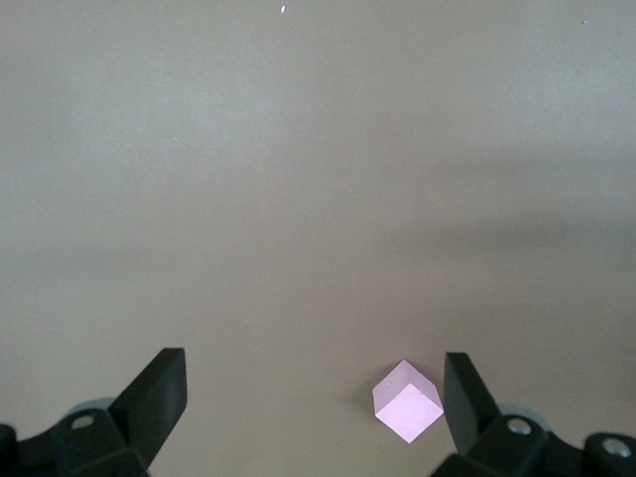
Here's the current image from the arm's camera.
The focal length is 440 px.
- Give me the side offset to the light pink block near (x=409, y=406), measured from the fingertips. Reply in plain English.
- 3.6 inches to the right, roughly.
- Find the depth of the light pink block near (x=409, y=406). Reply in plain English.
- Estimated at 21.5 inches.
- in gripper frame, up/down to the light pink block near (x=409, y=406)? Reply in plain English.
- 8.5 inches down in the tool frame.
